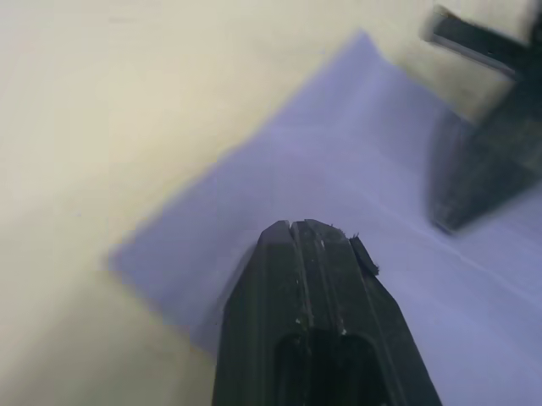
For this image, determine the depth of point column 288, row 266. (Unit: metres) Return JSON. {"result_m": 0.066}
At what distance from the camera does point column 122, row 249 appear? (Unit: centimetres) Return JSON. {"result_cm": 8.6}
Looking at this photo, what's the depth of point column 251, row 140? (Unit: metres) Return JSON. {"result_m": 0.112}
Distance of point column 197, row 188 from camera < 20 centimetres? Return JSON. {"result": true}
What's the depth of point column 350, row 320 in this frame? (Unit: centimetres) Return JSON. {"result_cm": 5.8}
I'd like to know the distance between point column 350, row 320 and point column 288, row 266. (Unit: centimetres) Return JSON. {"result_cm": 1.5}
